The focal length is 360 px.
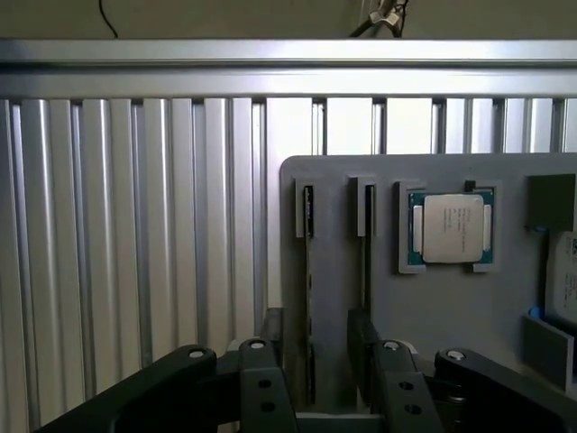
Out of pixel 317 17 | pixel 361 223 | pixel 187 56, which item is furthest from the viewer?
pixel 317 17

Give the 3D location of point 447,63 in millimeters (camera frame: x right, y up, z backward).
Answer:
(106, 104, -234)

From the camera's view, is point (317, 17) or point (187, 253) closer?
point (187, 253)

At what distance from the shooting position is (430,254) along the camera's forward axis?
0.22 meters

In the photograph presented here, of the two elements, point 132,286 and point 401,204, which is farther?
point 132,286

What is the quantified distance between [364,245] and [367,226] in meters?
0.01

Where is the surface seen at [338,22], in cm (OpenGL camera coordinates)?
(14.8, 57.9, -102.7)

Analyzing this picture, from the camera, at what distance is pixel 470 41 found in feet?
0.76

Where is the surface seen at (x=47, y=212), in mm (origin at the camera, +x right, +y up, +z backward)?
(-163, 6, -238)

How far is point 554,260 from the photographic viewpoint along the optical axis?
0.22m

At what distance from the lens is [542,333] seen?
219 millimetres

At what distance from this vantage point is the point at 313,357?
0.722ft

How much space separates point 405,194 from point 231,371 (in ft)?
0.52

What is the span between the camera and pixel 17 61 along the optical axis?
8.99 inches

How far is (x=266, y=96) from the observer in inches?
9.22

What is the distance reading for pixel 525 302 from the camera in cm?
23.6

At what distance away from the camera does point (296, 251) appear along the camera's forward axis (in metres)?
0.24

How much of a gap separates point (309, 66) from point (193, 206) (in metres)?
0.12

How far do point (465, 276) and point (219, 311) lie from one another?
167mm

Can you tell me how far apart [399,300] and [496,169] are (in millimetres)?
107

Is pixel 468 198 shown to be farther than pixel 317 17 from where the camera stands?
No

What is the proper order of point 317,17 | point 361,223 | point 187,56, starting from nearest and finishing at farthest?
point 361,223, point 187,56, point 317,17

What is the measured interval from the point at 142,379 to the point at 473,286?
218mm
